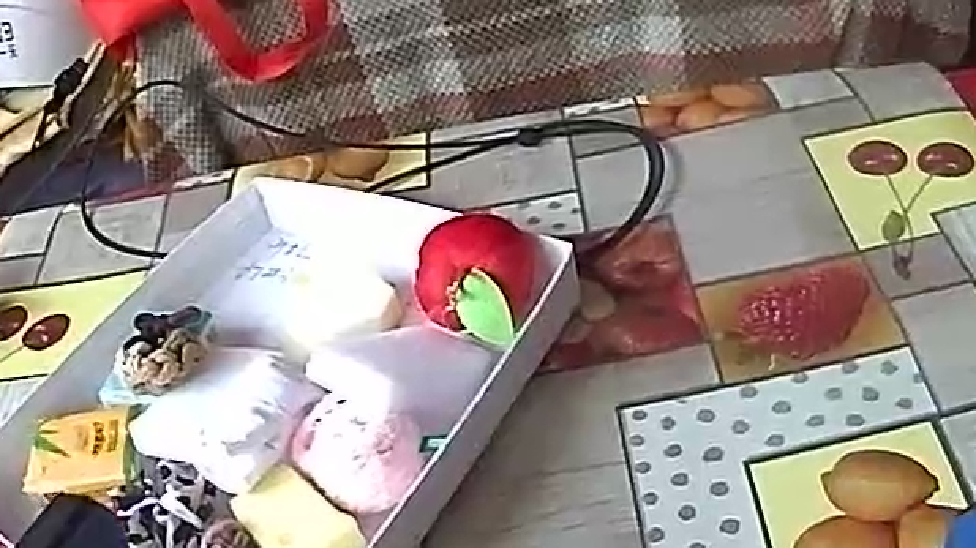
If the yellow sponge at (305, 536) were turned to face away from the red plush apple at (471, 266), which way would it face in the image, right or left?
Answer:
left
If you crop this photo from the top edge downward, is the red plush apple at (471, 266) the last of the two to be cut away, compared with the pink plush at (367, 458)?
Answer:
no
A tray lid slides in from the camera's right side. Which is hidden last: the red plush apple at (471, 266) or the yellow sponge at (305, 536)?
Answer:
the yellow sponge
